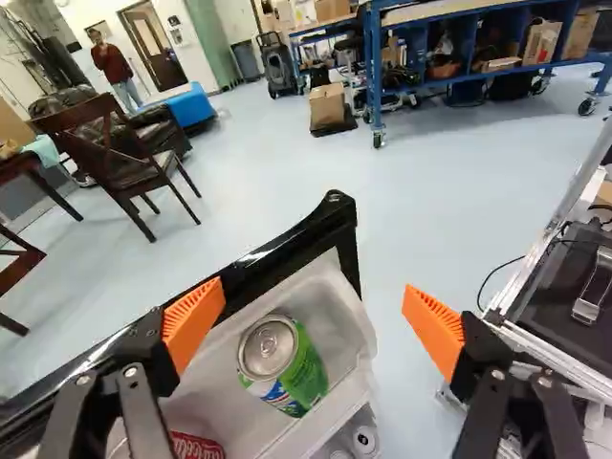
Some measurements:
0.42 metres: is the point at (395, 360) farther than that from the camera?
yes

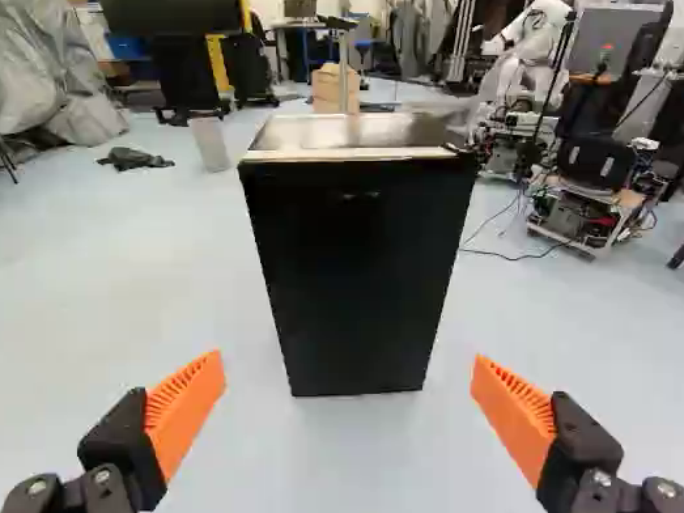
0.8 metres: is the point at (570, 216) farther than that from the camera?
yes

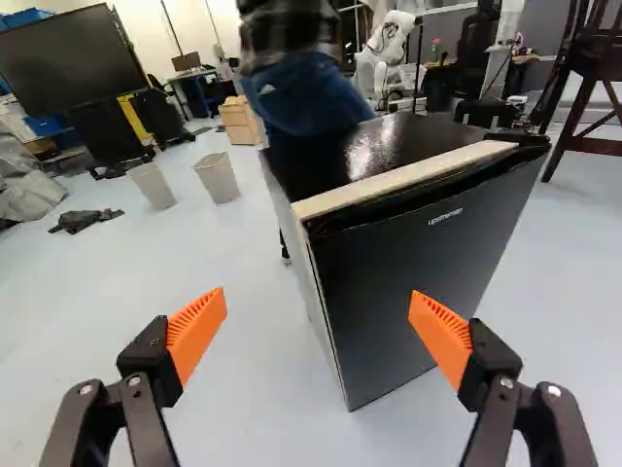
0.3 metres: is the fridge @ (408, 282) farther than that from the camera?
yes

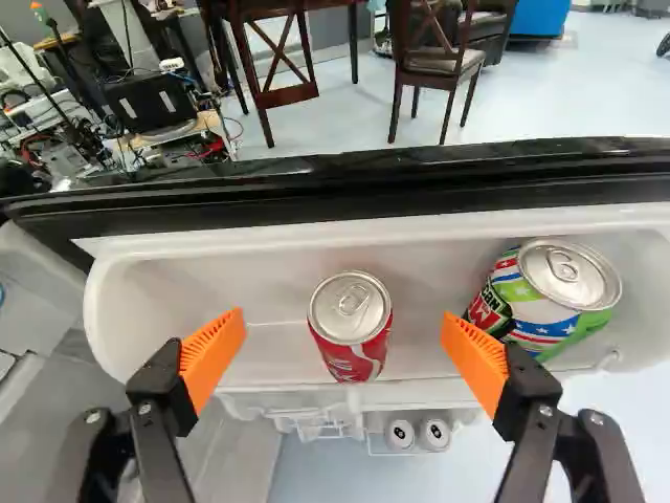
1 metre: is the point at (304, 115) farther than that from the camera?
yes

